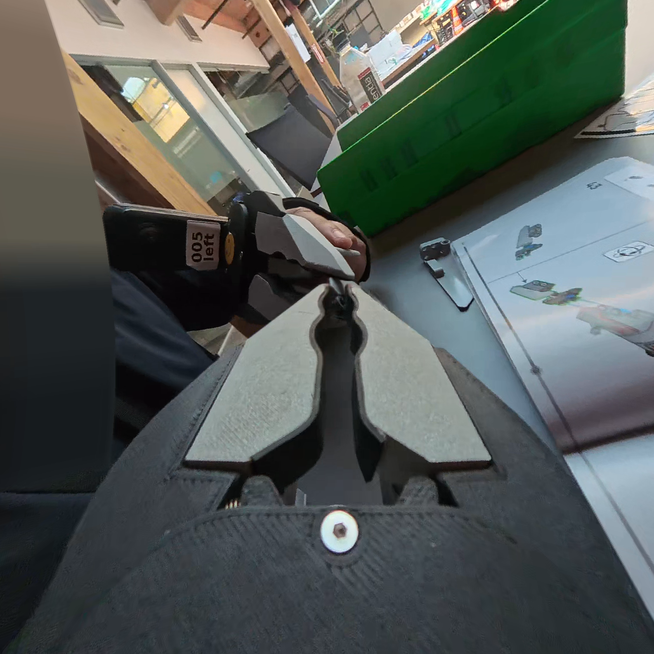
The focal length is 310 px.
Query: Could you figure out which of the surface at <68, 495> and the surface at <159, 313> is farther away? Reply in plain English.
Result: The surface at <159, 313>, by depth.
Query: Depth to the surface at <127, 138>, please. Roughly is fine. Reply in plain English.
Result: It's about 34 in away.
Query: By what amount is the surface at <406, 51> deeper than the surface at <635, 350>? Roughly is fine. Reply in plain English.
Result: Estimated 101 in.
